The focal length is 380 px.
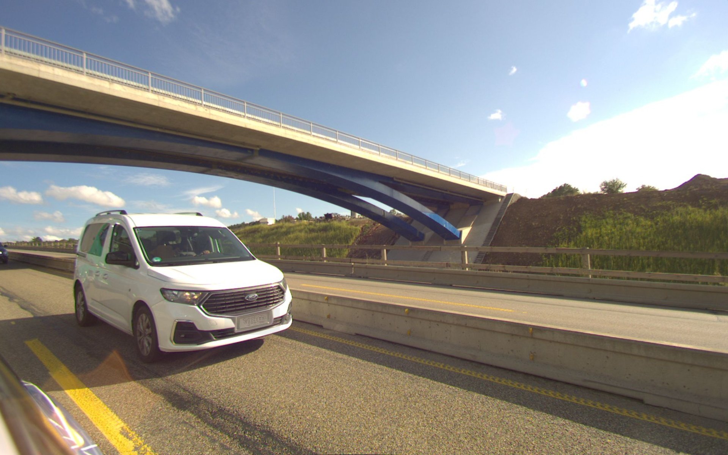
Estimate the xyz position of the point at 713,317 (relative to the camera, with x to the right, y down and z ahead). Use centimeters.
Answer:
(638, 159, 679)

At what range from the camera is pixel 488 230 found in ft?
151

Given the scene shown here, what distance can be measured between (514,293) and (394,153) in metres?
23.0

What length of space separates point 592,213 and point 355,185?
27437 millimetres

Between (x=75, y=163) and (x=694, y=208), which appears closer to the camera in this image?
(x=75, y=163)

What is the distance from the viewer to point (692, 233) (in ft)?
107

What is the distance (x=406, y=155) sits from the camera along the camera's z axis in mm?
33650

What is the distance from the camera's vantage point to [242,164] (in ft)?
92.5

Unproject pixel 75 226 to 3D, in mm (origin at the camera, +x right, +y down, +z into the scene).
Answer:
(-5034, -3, 6733)

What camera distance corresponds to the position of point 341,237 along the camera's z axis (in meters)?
61.0

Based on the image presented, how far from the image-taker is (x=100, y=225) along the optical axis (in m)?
5.90

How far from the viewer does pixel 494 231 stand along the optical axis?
150 ft

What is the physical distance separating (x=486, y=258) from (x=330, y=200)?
18182mm

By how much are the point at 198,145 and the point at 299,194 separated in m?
15.2

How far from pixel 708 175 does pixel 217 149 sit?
48468 millimetres

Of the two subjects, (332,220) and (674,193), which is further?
(332,220)

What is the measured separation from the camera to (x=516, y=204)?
4883 centimetres

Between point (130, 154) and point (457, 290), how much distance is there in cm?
2178

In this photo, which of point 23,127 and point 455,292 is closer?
point 455,292

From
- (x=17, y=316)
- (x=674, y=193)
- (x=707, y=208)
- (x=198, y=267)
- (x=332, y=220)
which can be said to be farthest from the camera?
(x=332, y=220)

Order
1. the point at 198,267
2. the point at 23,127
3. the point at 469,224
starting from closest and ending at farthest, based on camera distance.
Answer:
the point at 198,267, the point at 23,127, the point at 469,224

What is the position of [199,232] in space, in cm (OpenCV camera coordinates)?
(-285, 12, 679)

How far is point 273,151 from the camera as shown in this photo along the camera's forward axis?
82.0ft
